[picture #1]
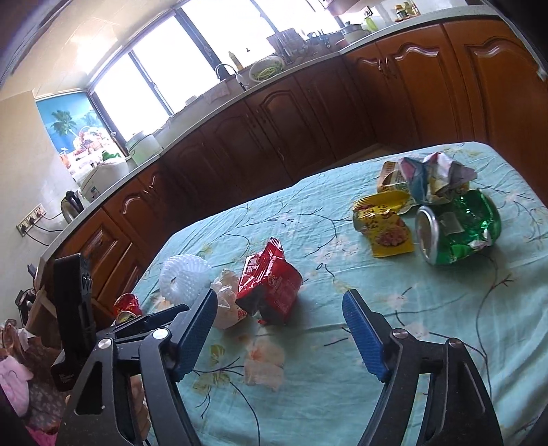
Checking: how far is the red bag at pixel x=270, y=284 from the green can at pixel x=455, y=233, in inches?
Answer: 6.6 inches.
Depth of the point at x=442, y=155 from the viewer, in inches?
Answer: 5.1 inches.
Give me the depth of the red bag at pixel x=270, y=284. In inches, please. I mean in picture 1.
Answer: 6.7 inches.
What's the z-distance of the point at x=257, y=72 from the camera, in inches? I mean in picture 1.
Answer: 52.3 inches.
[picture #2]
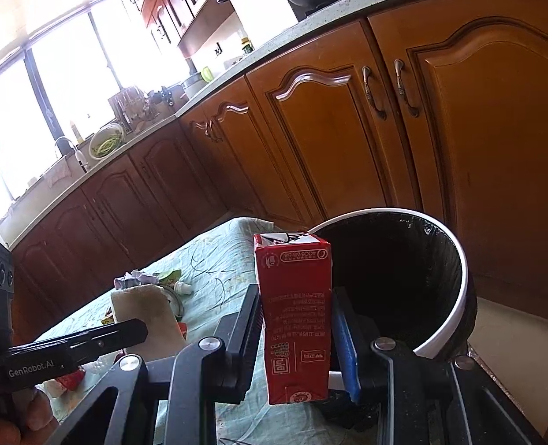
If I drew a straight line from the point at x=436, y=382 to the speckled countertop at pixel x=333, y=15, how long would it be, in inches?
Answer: 20.7 inches.
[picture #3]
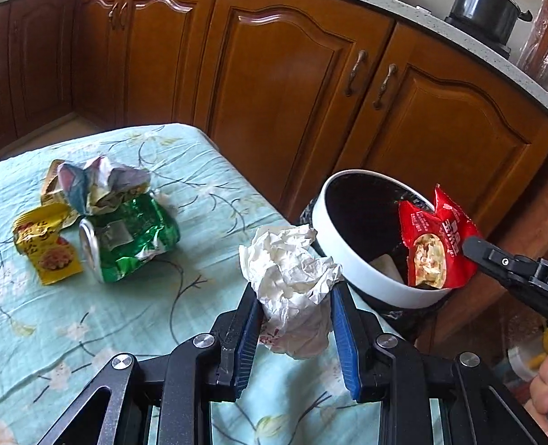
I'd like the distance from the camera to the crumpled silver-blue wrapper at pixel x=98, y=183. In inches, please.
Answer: 7.3 inches.
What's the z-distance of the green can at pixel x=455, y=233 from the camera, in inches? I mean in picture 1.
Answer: 5.3 inches.
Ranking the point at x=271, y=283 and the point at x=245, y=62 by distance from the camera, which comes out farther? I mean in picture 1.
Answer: The point at x=245, y=62.
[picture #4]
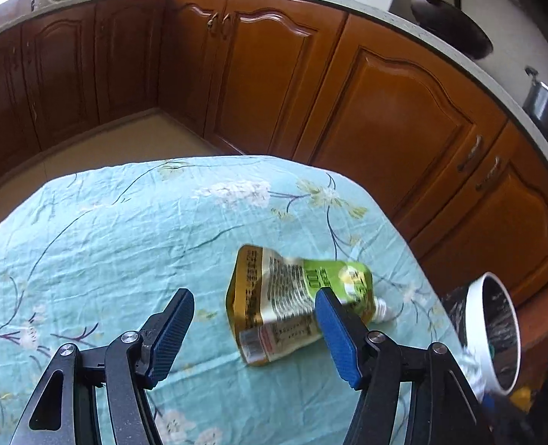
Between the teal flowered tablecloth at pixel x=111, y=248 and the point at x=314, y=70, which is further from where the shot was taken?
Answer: The point at x=314, y=70.
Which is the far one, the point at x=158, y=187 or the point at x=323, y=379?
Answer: The point at x=158, y=187.
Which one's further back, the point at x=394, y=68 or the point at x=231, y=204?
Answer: The point at x=394, y=68.
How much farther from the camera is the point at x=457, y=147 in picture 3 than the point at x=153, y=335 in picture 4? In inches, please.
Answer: 17.0 inches.
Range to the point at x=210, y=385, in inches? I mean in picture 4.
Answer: 4.6 inches.
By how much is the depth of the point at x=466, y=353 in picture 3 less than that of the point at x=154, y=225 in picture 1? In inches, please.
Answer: 36.9 inches.
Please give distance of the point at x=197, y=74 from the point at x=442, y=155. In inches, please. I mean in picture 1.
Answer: 85.6 inches.
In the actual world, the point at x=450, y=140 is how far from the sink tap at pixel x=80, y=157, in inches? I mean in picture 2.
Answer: 80.4 inches.
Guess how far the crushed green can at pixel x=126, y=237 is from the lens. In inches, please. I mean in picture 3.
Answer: 8.1 inches.
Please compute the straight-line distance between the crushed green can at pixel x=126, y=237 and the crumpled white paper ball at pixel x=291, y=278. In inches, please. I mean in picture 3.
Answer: 6.3 inches.
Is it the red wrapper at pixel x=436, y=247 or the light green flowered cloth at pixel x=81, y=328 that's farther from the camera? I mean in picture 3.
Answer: The red wrapper.
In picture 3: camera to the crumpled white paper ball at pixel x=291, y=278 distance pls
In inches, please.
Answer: 4.3 inches.
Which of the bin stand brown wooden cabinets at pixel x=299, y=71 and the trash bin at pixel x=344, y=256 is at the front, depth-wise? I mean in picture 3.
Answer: The trash bin.
